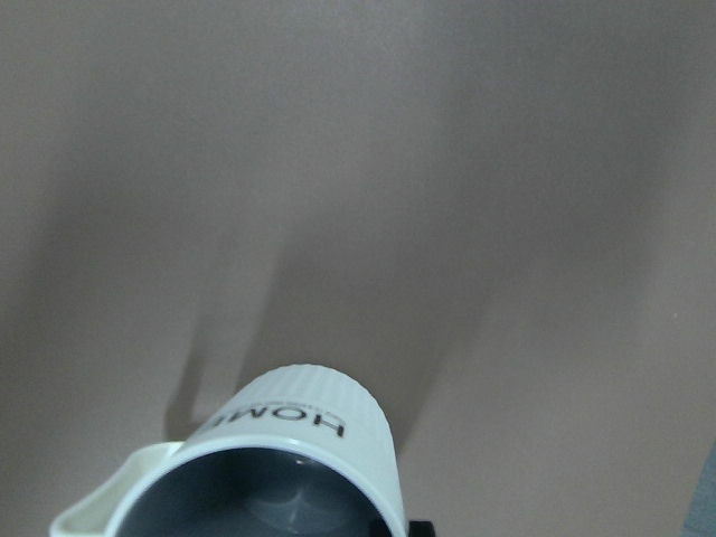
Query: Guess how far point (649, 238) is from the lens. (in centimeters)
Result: approximately 22.6 centimeters
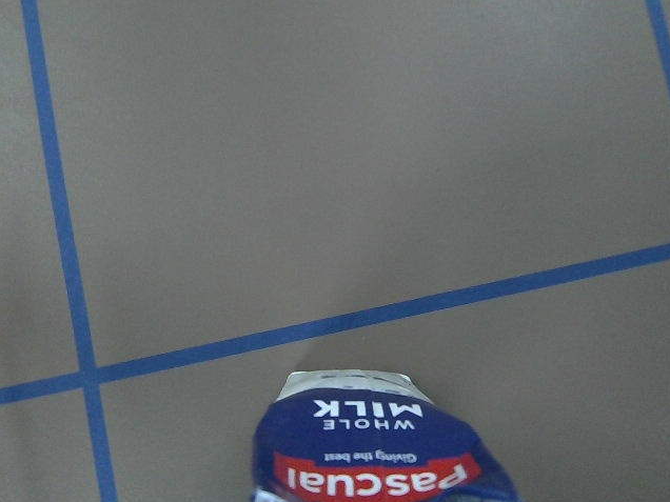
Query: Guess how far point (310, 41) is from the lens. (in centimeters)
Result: approximately 32.0 centimeters
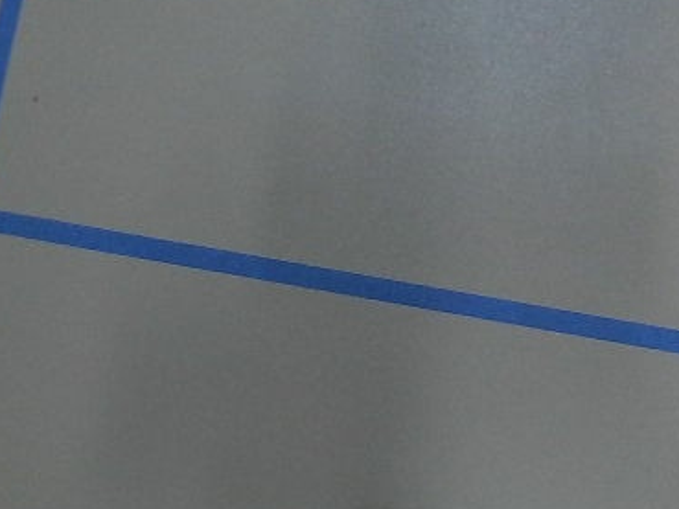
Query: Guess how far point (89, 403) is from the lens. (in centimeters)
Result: approximately 38.0 centimeters
